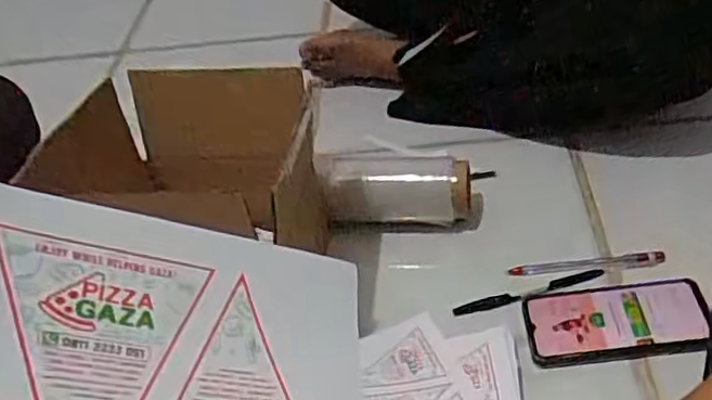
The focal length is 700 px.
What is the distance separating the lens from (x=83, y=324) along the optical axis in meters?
0.207

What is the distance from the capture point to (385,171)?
726 mm

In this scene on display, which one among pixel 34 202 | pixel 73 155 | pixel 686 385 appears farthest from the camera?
pixel 73 155

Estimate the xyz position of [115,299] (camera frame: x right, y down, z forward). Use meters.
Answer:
(-0.070, 0.030, 0.216)

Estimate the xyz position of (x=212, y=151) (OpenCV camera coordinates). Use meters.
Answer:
(-0.134, -0.044, 0.710)

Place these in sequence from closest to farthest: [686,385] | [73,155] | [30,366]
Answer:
[30,366] → [686,385] → [73,155]

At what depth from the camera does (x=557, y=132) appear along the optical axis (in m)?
1.029

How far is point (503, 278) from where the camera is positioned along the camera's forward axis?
0.657 meters

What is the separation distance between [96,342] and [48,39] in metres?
1.690

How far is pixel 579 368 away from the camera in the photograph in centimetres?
56.7

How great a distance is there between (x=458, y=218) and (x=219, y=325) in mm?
514

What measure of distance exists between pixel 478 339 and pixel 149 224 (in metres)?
0.417

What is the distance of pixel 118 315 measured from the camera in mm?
214

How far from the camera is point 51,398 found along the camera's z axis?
7.49 inches

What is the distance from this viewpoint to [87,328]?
20.7 cm

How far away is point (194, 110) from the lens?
2.241ft

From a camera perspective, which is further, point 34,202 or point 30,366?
point 34,202

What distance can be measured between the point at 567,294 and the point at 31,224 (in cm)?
50.2

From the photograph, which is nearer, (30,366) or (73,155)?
(30,366)

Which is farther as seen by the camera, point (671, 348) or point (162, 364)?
point (671, 348)

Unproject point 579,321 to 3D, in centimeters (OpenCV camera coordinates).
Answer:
(20.0, 10.8, 59.2)

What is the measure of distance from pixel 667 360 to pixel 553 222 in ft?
0.779

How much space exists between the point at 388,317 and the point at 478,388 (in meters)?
0.135
